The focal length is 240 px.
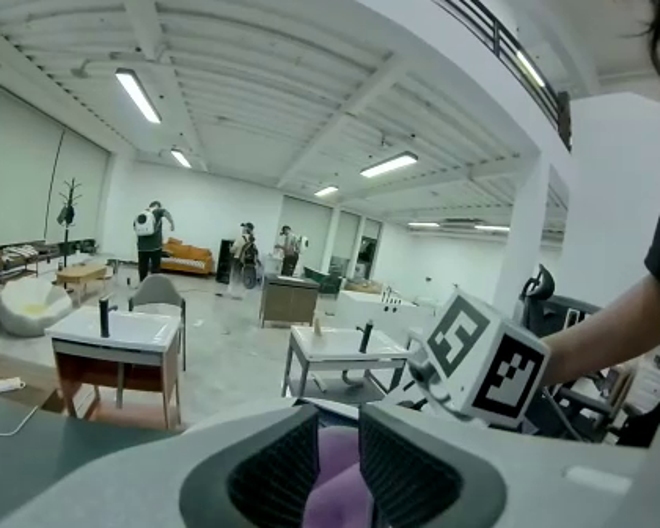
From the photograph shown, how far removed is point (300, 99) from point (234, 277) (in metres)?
3.20

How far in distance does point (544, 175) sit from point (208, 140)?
490.6 centimetres

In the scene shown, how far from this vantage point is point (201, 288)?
445.8 centimetres

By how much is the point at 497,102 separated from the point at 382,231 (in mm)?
3556

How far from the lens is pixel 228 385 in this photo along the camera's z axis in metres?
1.82

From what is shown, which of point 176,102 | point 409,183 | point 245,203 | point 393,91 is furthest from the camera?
point 245,203

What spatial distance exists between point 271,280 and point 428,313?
346.5cm

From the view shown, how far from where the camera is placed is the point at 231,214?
519.5 cm

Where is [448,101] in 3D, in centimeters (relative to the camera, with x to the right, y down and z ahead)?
(108.1, -155.4, 188.0)

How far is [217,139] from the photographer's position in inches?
148.57

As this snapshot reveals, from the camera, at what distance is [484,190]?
11.318 feet

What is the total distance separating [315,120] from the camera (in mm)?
2821

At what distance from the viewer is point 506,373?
121 millimetres

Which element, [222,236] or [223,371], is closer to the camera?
[223,371]

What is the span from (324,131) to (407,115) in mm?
1053

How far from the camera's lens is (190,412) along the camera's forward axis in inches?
54.52

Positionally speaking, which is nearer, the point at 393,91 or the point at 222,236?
the point at 393,91

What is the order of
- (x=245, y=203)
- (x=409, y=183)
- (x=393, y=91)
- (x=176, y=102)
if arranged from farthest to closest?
1. (x=245, y=203)
2. (x=409, y=183)
3. (x=176, y=102)
4. (x=393, y=91)

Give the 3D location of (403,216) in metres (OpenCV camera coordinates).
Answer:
(1.551, -1.046, 4.935)

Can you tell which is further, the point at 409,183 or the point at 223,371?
the point at 409,183

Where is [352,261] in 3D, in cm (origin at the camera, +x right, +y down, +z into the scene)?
(47.3, -5.4, 493.0)

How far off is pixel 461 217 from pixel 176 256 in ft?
20.90

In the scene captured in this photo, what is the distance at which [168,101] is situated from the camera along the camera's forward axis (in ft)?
8.35
